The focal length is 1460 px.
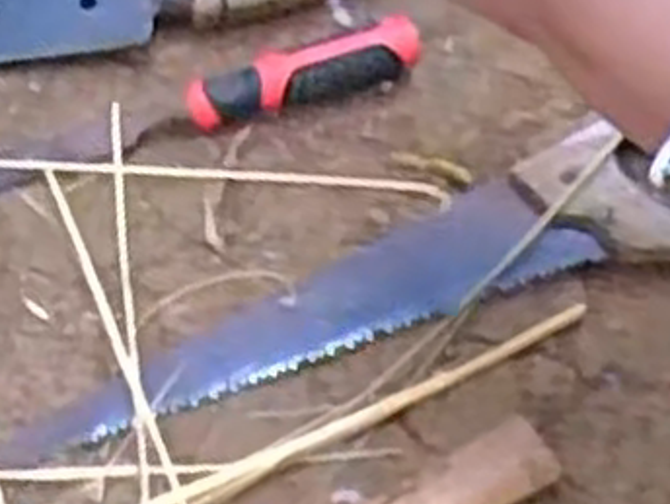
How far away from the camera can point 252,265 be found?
731 millimetres

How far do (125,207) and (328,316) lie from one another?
120mm

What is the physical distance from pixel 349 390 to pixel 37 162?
0.644 feet

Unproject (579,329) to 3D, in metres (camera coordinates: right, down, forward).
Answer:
(0.119, 0.038, 0.721)

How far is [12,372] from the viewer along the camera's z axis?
2.328ft

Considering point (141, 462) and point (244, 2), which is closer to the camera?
point (141, 462)

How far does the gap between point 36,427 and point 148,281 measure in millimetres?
93

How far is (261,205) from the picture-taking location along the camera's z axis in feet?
2.437

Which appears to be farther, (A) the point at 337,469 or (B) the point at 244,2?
(B) the point at 244,2

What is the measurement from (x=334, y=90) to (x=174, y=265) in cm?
12.4

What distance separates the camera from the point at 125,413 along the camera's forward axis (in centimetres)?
69.6

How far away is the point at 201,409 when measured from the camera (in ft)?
2.282

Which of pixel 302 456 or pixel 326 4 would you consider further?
pixel 326 4

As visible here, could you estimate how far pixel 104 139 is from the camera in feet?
2.485

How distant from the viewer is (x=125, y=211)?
74.1cm

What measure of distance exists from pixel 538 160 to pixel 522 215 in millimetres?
31

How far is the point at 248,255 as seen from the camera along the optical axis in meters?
0.734

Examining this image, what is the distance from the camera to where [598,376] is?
715 mm

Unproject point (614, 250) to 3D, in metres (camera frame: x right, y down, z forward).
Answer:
(0.137, -0.001, 0.725)

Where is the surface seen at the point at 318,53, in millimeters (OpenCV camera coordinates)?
(-9, -101, 745)

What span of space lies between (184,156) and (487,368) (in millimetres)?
188
